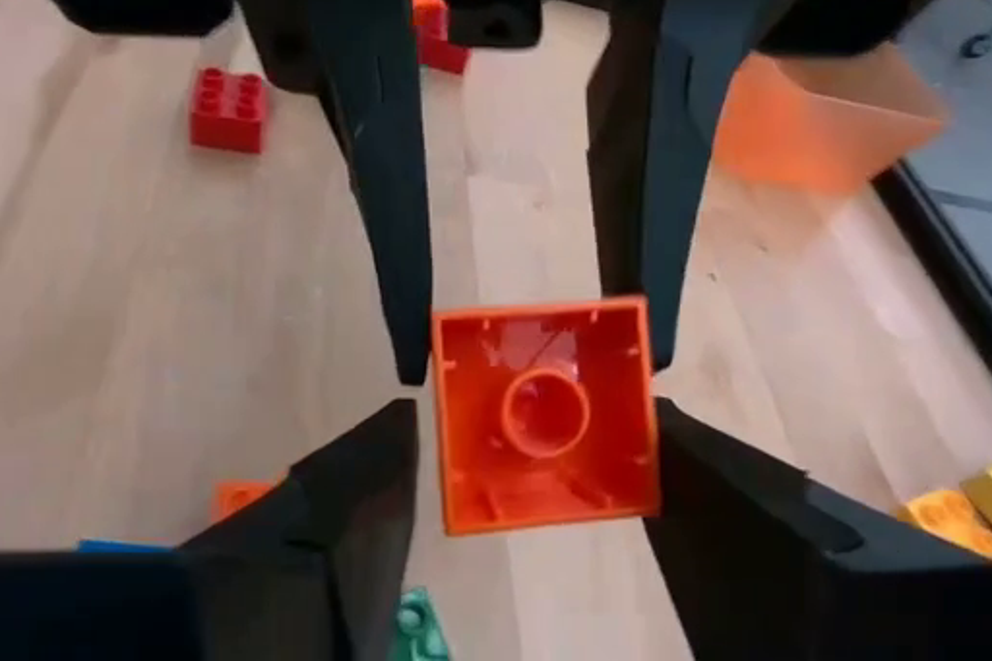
[request] If arms enter from the left and right edges of the photo and the nearer arm always does the grasp, should the right arm take the orange square block seen at (227, 495)?
A: no
B: yes
[reply] A: no
[request] From the camera's view, which side of the orange square block seen at (227, 495) faces away from the green block seen at (417, 629), left or right, so a sideways reach there won't hit the green block seen at (417, 629)?
A: left
B: right
[reply] A: left
[request] A horizontal line sweeps up the photo from the bottom edge. Which of the green block seen at (417, 629) or the orange square block seen at (227, 495) does it touch first?
A: the orange square block
B: the green block
[reply] B: the green block
